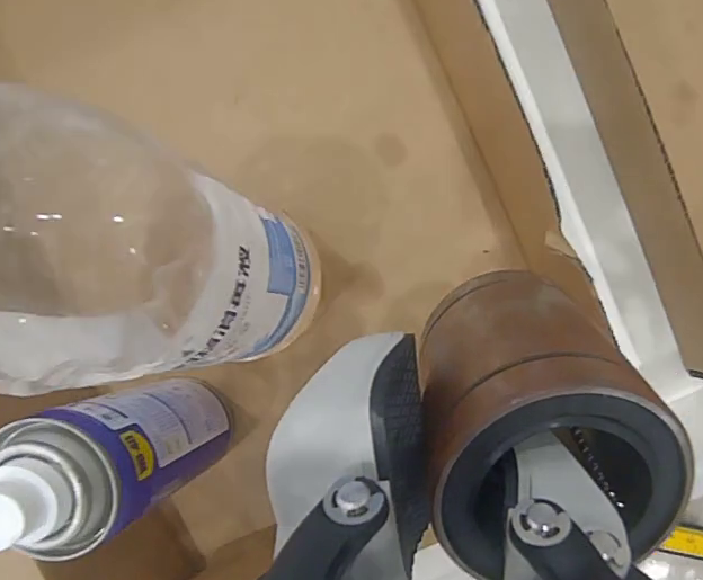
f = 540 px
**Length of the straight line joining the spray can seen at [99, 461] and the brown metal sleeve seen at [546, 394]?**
131 mm.

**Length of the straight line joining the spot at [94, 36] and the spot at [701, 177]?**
275 mm.

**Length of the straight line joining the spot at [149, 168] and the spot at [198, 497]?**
185 mm.

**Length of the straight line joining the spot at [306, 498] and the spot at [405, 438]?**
24 mm.

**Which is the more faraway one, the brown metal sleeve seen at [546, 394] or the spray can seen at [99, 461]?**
The spray can.

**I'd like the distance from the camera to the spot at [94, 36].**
270 mm.

